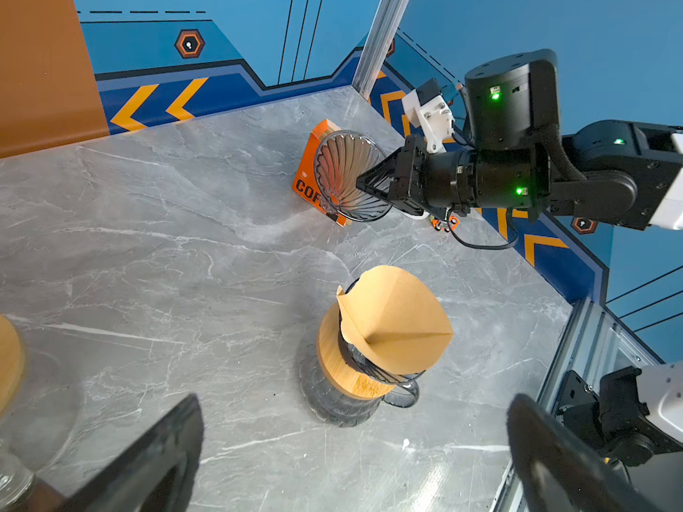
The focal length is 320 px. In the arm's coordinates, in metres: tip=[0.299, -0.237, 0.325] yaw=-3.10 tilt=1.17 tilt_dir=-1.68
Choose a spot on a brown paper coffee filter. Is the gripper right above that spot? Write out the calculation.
Brown paper coffee filter: at (395, 324)
Going straight down, the gripper lands at: (246, 481)
Offset right in the picture ≈ 0.108 m
Offset up in the picture ≈ 0.115 m
Picture right, in the arm's axes = (cos(yaw), sin(yaw)) = (cos(-3.10), sin(-3.10)) = (-0.999, -0.042)
Picture up, in the arm's axes = (-sin(yaw), cos(yaw)) = (0.042, -0.999)
Move = offset right × picture right + offset up × picture up = 0.108 × (-0.999, -0.042) + 0.115 × (0.042, -0.999) = (-0.103, -0.119) m
New position = tip + move = (0.299, -0.237) + (-0.103, -0.119) = (0.196, -0.356) m
Distance to move = √((-0.103)² + (-0.119)²) = 0.157 m
Lined up (within 0.02 m)? 0.157 ≥ 0.02, so no
